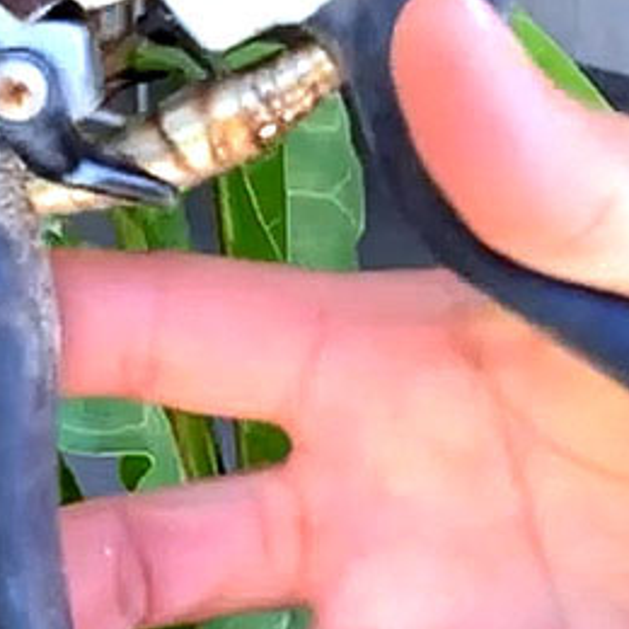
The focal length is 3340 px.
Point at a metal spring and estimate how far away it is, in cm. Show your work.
Location: (211, 127)
Endpoints: (37, 211), (337, 66)
Span in pixels = sqrt((337 - 37)^2 + (211 - 66)^2) = 333 px
True span ≈ 4.1 cm
Depth = focal length * true span / span in pixels = 3340 * 4.1 / 333 = 41.1 cm
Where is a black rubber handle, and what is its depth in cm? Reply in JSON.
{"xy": [10, 545], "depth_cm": 39.9}
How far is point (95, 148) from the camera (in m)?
0.41
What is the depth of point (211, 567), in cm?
51.0
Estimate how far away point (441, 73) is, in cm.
38.0
